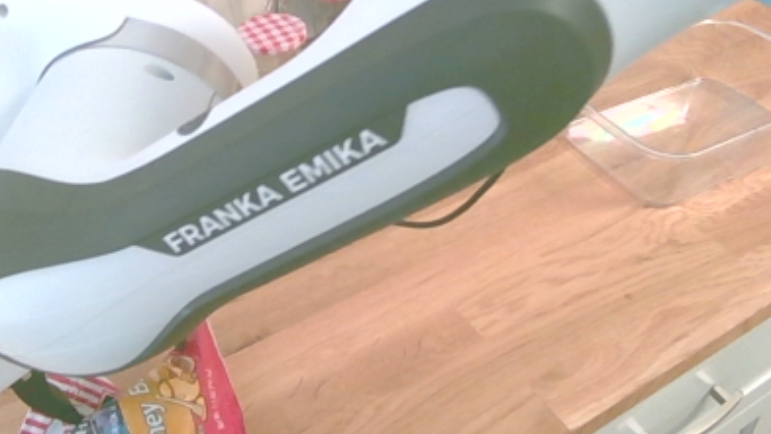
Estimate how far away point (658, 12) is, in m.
0.23
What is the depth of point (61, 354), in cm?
28.4
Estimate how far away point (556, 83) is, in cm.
21.9
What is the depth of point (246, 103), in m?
0.24
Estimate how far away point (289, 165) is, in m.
0.23
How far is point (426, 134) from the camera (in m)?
0.23
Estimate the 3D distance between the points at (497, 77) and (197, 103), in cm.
15.4
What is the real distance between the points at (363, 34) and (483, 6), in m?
0.04
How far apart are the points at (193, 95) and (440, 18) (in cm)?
14.8
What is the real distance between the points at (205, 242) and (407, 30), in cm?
9.7
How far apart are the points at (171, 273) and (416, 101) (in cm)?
10.6
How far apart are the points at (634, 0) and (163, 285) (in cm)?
17.6
